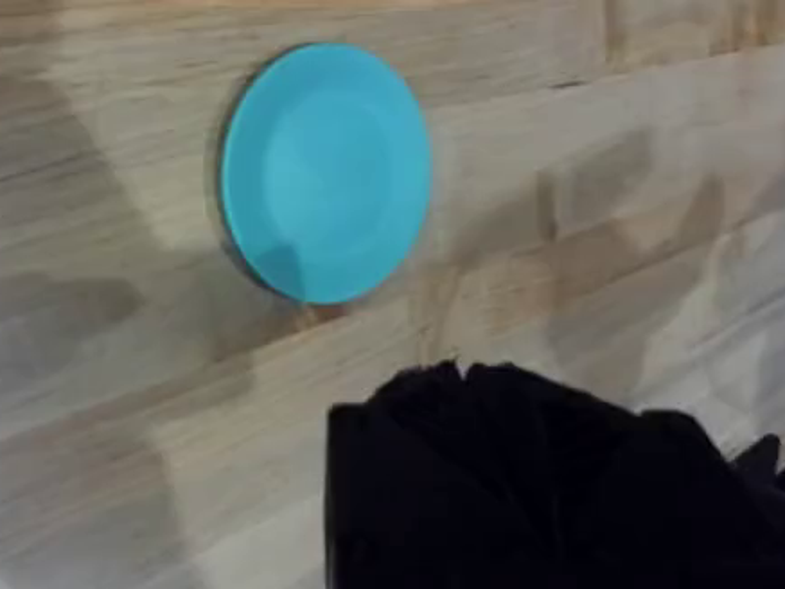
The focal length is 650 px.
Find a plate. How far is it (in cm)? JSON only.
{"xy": [324, 176], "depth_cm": 30.0}
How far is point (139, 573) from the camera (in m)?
0.30
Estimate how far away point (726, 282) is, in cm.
54.7
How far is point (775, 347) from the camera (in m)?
0.63
